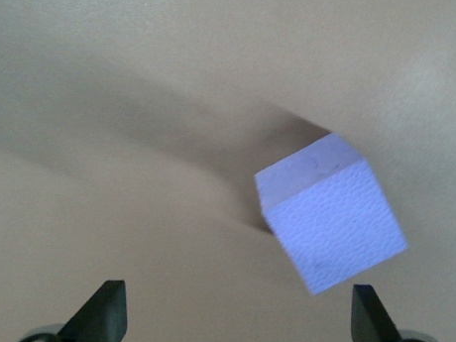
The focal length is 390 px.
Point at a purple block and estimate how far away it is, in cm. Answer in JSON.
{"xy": [325, 208], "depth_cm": 20.1}
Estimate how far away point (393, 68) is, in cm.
24.4
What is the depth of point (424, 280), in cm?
29.1
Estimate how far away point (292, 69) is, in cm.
24.0
